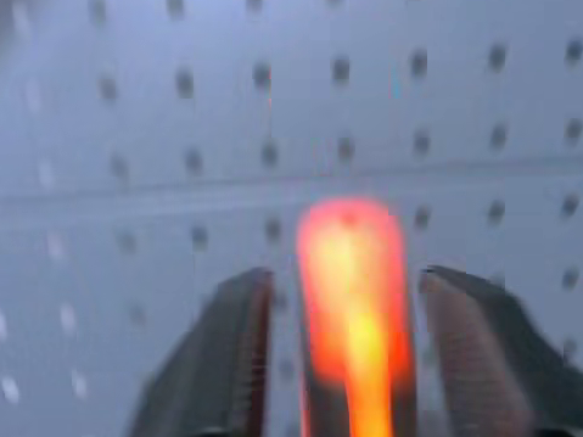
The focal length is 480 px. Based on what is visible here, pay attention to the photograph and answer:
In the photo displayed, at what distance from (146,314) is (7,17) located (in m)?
0.11

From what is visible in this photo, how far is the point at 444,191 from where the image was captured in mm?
164

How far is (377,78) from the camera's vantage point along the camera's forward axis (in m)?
0.16

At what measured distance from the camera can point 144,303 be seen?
0.560ft

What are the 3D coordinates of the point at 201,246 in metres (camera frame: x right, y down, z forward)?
(-0.031, 0.010, 0.169)

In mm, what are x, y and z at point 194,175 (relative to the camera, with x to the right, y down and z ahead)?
(-33, -14, 167)

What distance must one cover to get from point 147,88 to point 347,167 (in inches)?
2.81

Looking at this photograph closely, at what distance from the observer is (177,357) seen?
0.07 m

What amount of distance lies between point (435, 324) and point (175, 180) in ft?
0.35

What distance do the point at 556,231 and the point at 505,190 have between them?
2.4cm

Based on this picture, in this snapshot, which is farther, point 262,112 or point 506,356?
point 262,112

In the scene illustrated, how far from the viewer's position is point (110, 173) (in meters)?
0.17

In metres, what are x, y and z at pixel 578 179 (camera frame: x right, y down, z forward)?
(0.100, -0.014, 0.163)

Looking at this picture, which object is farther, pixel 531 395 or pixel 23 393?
pixel 23 393

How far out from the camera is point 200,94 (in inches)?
6.41

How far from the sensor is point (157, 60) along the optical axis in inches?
6.34

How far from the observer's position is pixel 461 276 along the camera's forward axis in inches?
3.50

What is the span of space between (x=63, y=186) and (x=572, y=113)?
175 mm

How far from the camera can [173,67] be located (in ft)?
0.53

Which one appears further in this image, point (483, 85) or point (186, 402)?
point (483, 85)
